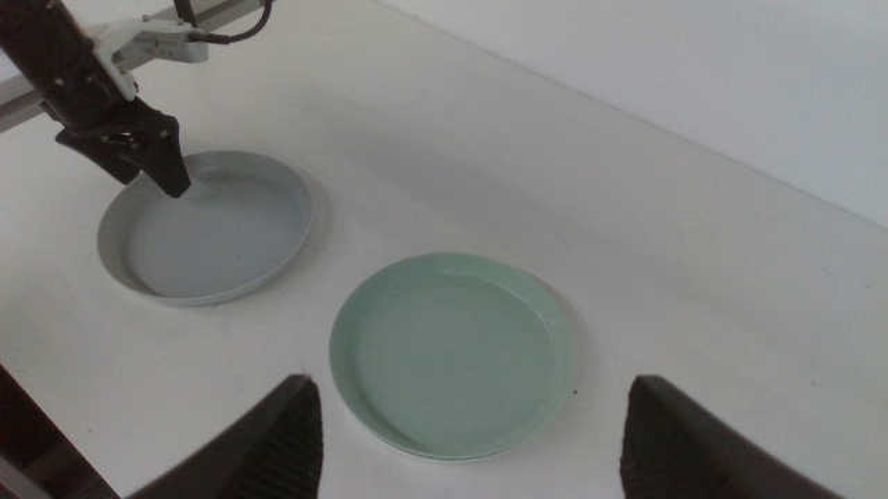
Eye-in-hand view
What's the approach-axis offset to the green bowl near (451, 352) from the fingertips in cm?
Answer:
About 33.1 centimeters, forward only.
